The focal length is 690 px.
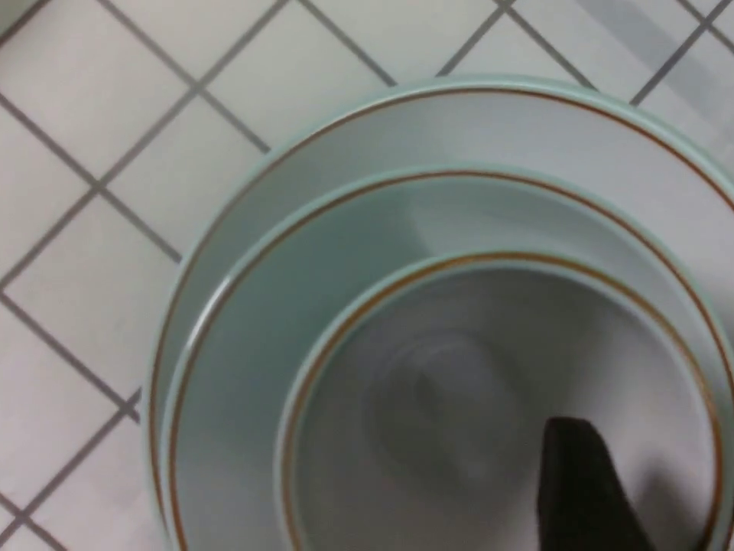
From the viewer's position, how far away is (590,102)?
0.583ft

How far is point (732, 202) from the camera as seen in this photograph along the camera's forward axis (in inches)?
6.98

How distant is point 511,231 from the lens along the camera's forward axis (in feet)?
0.490

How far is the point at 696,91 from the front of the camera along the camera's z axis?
0.198 m

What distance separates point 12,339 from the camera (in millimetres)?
193

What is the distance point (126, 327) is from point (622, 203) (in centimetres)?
13.8

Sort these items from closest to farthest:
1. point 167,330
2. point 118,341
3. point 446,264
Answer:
point 446,264
point 167,330
point 118,341

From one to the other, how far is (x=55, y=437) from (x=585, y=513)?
155 millimetres

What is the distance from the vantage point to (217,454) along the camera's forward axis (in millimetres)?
161

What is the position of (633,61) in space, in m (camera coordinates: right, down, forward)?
(0.078, -0.062, 0.199)

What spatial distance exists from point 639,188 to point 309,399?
4.03 inches

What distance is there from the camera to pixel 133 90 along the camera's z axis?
19.8 centimetres

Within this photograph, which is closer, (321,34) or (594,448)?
(594,448)

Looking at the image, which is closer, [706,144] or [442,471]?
[442,471]

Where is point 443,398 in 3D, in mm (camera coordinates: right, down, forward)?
(18, 30, 166)

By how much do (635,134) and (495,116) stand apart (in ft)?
0.123

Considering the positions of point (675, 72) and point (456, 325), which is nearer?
point (456, 325)

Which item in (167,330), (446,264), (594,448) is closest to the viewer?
(594,448)

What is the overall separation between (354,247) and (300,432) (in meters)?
0.043

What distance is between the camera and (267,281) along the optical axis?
147 mm

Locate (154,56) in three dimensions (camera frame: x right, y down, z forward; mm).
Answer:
(-58, -60, 199)

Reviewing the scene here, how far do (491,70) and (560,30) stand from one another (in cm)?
2.3

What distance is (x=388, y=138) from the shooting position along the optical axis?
179mm
